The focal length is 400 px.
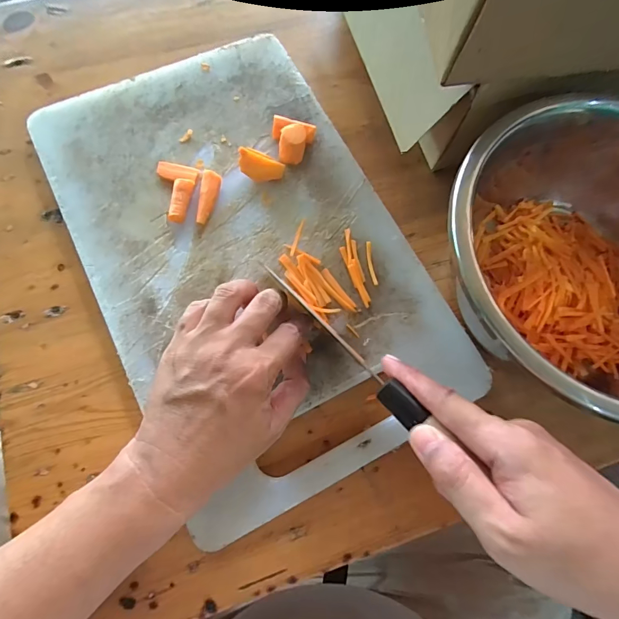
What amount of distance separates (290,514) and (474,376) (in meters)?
0.174

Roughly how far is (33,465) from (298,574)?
0.204 meters

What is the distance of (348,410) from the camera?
12.40 inches

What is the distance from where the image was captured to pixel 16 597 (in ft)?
0.695

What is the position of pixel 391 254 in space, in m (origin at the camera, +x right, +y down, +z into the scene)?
(0.070, -0.047, 0.344)

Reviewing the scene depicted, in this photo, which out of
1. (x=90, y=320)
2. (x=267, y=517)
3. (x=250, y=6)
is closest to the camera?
(x=267, y=517)

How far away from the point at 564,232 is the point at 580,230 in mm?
27

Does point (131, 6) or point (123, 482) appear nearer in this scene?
point (123, 482)

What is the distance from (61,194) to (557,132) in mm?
442

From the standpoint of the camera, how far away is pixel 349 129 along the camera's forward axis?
1.320 feet

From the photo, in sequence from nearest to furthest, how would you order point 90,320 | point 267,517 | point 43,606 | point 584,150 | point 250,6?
point 43,606, point 267,517, point 90,320, point 584,150, point 250,6

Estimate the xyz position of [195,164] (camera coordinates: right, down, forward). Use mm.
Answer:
(-102, -129, 361)

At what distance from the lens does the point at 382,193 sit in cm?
37.8

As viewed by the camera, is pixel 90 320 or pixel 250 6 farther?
pixel 250 6

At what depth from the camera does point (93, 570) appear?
8.67 inches

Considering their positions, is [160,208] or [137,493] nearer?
[137,493]

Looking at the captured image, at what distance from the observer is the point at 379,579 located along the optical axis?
0.439 m

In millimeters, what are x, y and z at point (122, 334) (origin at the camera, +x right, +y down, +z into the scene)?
(-144, 19, 311)

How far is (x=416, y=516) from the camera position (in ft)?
0.968

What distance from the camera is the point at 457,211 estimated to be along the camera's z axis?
263 millimetres

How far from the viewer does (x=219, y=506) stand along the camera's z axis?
27.8cm

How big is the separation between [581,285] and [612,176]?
0.121m

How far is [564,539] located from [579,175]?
0.329 metres
